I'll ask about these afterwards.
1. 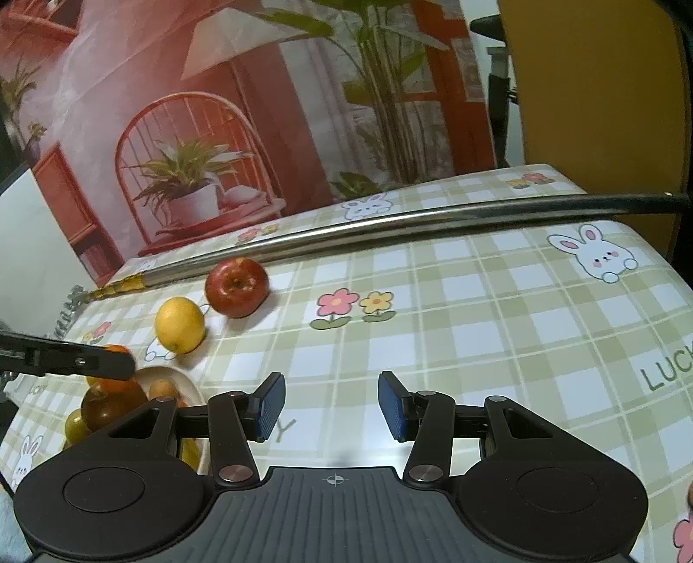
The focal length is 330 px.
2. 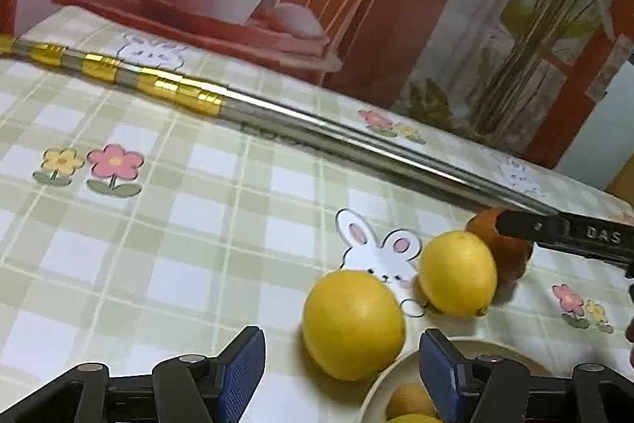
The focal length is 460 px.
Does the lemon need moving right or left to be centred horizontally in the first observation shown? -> Right
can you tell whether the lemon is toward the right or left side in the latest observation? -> Right
